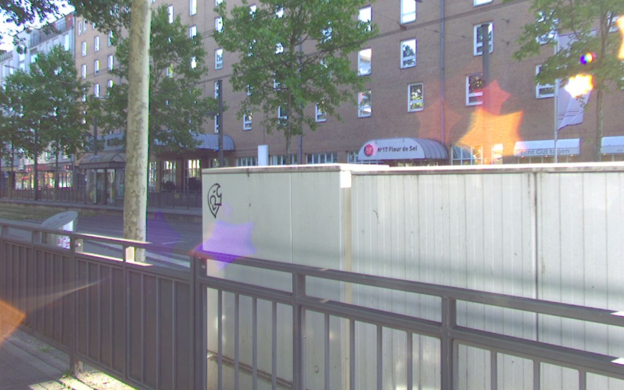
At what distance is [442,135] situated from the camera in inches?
1220

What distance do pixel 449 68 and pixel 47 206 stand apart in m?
26.6

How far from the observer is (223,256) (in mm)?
11513

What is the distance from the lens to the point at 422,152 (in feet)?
95.0

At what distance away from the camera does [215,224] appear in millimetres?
20433

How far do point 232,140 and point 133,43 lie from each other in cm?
4031

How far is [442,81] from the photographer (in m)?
31.0

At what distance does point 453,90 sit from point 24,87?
119 feet

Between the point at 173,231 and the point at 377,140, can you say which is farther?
the point at 377,140

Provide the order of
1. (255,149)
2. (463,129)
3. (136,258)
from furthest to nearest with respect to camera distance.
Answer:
(255,149) > (463,129) > (136,258)

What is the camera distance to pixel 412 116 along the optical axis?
32.4 metres

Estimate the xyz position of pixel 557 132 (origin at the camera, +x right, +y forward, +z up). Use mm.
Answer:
(10500, 22600, 2619)

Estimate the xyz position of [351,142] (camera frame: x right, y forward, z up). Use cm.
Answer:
(271, 3555, 350)

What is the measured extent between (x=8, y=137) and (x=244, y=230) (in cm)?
3458

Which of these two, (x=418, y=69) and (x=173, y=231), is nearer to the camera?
(x=173, y=231)

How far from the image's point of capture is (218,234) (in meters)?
16.9

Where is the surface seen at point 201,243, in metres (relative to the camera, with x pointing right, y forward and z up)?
(-3.05, 14.29, -1.28)

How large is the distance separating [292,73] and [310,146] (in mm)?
17985

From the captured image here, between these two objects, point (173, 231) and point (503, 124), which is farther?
point (503, 124)

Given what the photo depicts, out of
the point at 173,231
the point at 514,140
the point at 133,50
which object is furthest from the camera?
the point at 514,140

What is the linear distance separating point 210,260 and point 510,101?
2249cm

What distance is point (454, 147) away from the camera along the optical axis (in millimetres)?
30884

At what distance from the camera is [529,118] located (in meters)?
27.8
